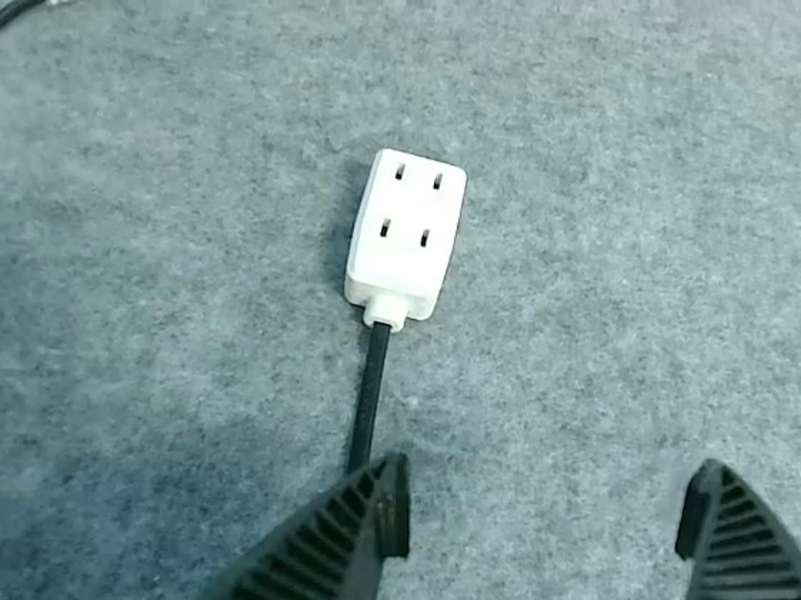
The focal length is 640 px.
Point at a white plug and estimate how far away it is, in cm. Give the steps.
Location: (406, 227)
Edge pixels: (355, 231), (450, 255)
Size in pixels = sqrt((450 - 355)**2 + (255 - 231)**2) = 98 px
Physical size ~ 2.9 cm
Depth = focal length * physical size / size in pixels = 640 * 2.9 / 98 = 18.9 cm
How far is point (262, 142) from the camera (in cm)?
22.1
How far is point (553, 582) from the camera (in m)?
0.169
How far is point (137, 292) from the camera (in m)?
0.186
